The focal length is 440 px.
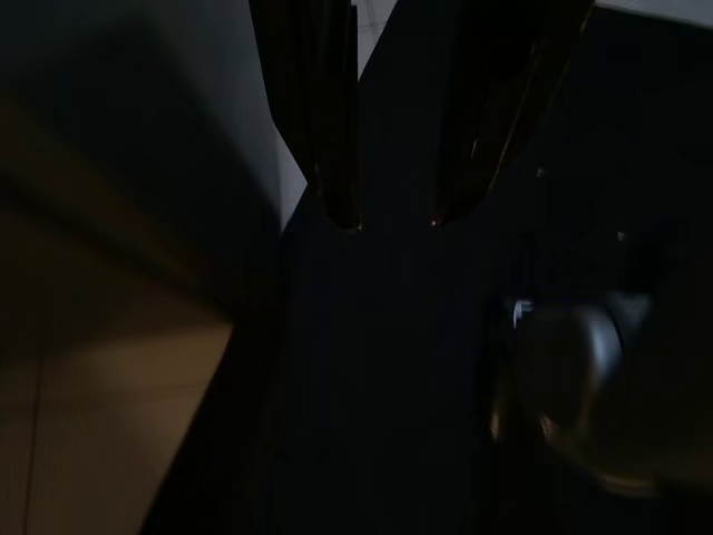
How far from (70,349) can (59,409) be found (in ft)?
0.38

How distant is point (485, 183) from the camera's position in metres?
0.09

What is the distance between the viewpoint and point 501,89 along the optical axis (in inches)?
2.70

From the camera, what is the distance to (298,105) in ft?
0.23

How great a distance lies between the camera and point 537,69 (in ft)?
0.21

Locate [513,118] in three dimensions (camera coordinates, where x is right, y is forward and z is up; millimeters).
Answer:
(26, 72, 26)

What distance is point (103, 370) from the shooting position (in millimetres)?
853

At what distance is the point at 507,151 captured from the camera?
3.05 inches

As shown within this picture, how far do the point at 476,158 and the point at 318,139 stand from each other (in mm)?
29

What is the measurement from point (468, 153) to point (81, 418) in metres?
0.98

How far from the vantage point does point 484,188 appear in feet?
0.28

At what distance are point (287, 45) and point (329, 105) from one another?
0.01m

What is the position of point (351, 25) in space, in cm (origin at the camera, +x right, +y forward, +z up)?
(-0.1, 6.4, 3.7)

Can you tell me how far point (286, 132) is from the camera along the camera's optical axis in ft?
0.25

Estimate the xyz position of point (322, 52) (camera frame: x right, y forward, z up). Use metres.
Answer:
(-0.005, 0.067, 0.034)

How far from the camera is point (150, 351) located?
0.85 metres
